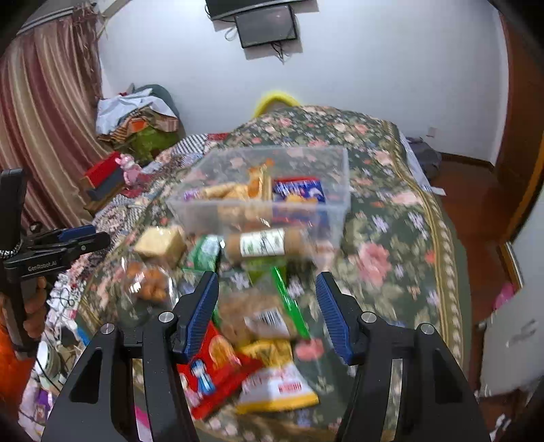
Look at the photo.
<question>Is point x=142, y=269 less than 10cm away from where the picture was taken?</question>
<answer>no</answer>
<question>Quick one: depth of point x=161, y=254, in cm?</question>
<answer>about 27.9cm</answer>
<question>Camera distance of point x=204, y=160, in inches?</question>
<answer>about 14.4in</answer>
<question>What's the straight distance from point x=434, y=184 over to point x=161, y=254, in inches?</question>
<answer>about 64.5in</answer>
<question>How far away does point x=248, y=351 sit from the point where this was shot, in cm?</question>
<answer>about 17.9cm</answer>
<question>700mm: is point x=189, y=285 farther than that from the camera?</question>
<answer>no</answer>
